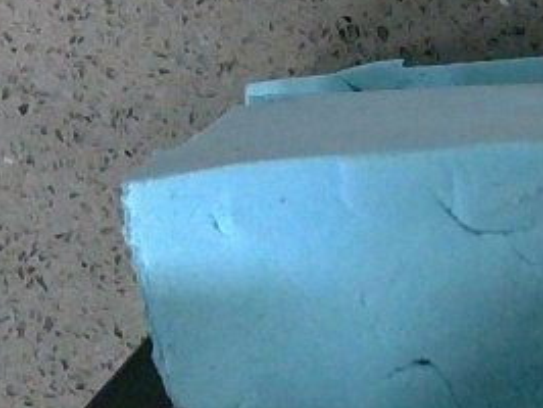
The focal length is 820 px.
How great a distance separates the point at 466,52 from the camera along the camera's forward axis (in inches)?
7.28

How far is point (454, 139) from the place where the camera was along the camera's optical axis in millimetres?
67

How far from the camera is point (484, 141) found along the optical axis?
65 mm

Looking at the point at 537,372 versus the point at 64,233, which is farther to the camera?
the point at 64,233

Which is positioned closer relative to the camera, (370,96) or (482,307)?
(482,307)

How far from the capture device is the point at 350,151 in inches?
2.64

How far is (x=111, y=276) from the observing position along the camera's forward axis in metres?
0.20

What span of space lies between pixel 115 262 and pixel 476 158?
0.495 ft

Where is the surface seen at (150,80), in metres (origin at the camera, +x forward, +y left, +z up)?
(0.198, 0.029, 0.030)

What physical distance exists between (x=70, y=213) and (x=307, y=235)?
146 millimetres

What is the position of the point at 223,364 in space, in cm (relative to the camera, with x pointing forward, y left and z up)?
(7.6, 0.4, -1.4)

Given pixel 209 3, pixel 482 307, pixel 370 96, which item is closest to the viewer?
pixel 482 307

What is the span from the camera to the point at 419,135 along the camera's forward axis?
0.228 ft

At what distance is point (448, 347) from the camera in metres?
0.07

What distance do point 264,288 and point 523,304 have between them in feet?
0.07

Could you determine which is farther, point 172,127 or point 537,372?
point 172,127

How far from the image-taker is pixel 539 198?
63 mm

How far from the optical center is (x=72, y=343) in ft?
0.68

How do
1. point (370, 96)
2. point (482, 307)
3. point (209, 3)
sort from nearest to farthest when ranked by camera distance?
point (482, 307)
point (370, 96)
point (209, 3)

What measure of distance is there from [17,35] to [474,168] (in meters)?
0.16

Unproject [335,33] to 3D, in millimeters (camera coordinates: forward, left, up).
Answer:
(190, -15, 40)
